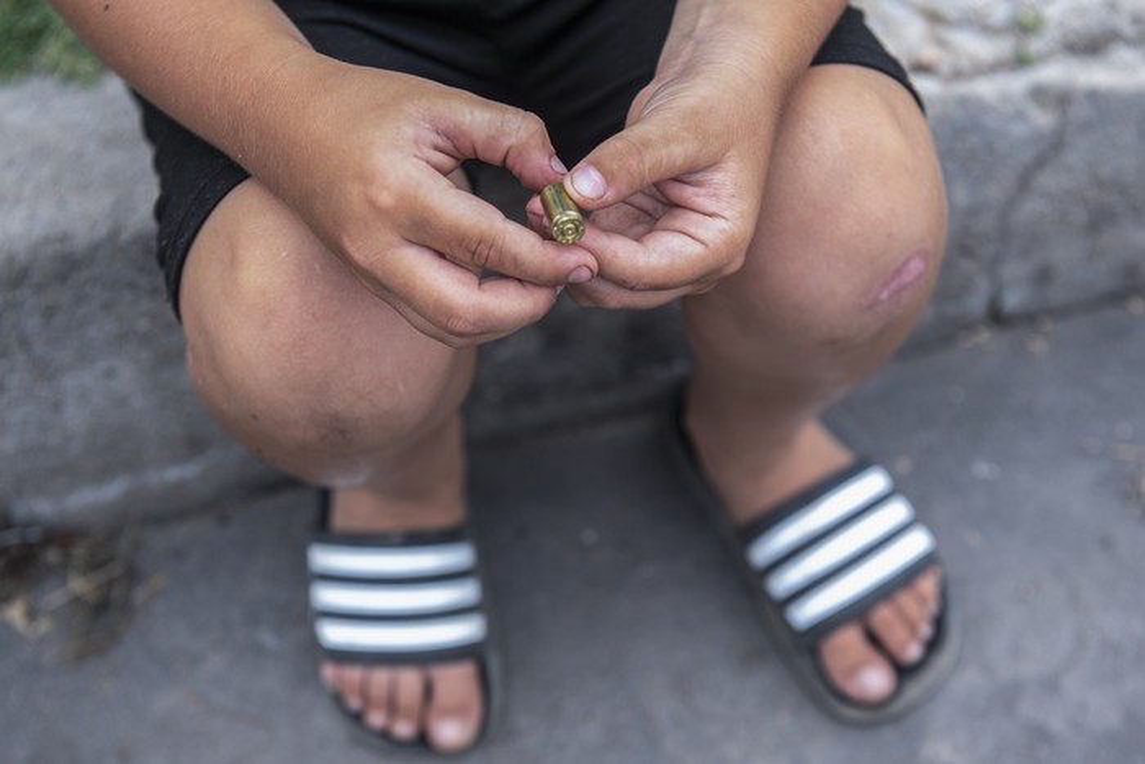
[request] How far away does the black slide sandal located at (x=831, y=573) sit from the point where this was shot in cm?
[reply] 81.4
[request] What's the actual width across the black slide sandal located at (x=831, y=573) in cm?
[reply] 9.0
